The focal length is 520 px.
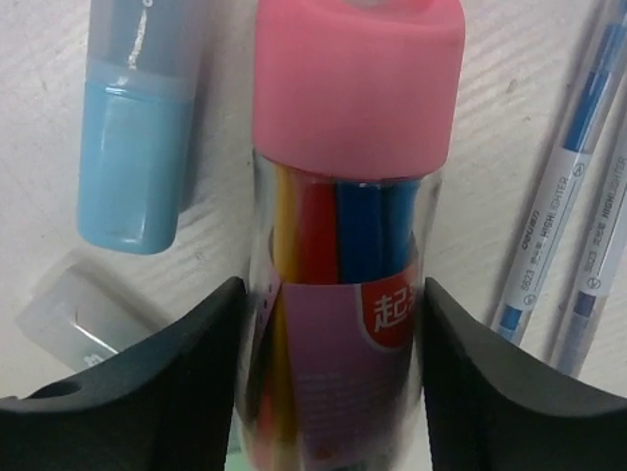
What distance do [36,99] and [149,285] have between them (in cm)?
5.7

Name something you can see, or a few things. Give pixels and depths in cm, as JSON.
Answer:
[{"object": "short pink tube", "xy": [349, 171], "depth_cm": 9.8}, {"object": "light-blue marker", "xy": [142, 79], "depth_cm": 11.4}]

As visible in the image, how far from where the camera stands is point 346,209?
10.1 centimetres

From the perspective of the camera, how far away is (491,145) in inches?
5.25

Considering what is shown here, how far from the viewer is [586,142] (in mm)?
130

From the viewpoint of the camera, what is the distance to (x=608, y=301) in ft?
0.51

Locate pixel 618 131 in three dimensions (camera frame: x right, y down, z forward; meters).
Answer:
(0.080, -0.027, 0.130)

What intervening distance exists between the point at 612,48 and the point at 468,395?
9.4 centimetres

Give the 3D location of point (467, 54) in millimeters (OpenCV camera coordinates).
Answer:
(37, -44, 123)

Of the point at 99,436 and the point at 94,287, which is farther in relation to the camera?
the point at 94,287

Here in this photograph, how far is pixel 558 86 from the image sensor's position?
0.13m

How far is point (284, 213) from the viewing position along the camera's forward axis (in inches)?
4.18

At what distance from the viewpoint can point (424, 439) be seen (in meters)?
0.18

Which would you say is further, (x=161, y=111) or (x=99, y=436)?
(x=161, y=111)

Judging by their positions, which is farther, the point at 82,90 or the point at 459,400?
the point at 82,90

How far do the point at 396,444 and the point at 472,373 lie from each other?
0.05m

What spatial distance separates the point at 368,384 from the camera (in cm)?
11.5

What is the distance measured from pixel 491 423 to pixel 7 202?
0.13 meters
